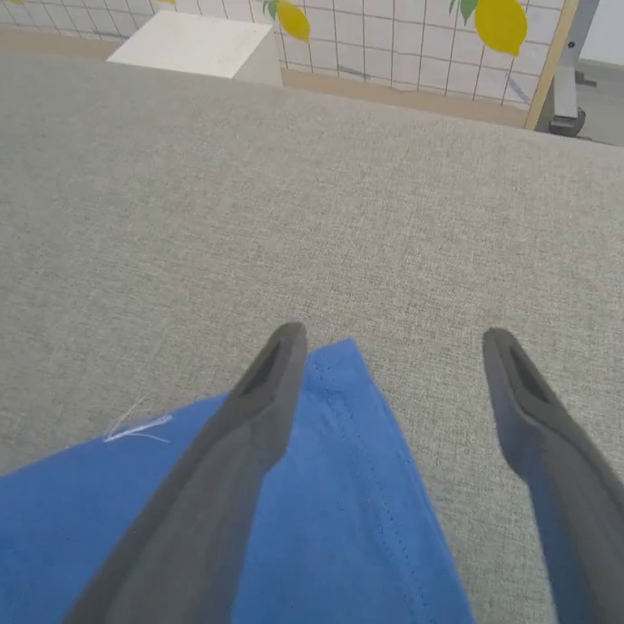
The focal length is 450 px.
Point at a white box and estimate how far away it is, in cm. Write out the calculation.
Pixel: (194, 43)
Endpoints: (133, 35), (277, 55)
Size in the image = √((277 − 133)² + (55 − 35)²) = 145 px
Physical size ≈ 24.3 cm
Distance = focal length × physical size / size in the image = 450 × 24.3 / 145 = 75.4 cm
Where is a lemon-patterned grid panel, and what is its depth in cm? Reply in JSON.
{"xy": [385, 34], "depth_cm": 72.1}
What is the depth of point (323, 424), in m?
0.168
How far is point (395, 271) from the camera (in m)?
0.213
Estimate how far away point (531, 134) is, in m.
0.285
